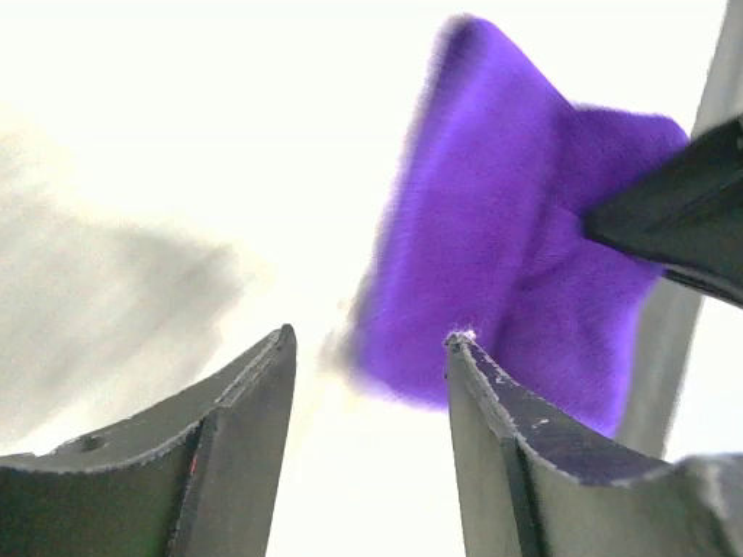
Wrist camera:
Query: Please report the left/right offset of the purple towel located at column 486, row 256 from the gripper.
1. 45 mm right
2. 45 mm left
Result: 1
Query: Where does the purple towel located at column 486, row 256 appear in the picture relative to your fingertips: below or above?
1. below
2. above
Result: 2
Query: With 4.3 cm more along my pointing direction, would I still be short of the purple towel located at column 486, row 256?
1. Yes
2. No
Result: 1
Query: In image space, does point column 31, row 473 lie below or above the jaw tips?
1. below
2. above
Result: 1
